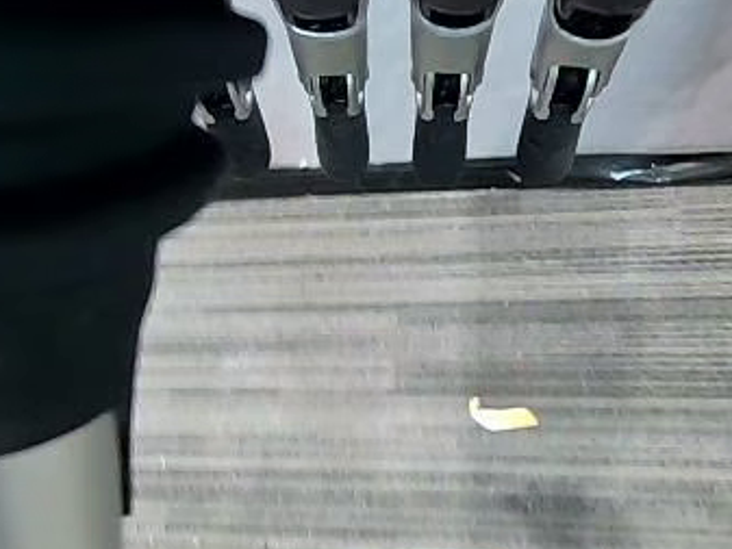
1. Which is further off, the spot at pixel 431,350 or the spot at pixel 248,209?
spot at pixel 248,209
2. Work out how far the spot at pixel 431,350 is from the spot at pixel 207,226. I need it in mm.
290
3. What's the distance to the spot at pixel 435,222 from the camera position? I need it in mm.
715
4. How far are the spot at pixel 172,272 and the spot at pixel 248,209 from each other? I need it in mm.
107
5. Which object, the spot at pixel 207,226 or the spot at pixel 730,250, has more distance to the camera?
spot at pixel 207,226
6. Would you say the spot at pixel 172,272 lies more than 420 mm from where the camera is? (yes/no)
Yes.
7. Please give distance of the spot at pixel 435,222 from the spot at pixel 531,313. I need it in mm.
140
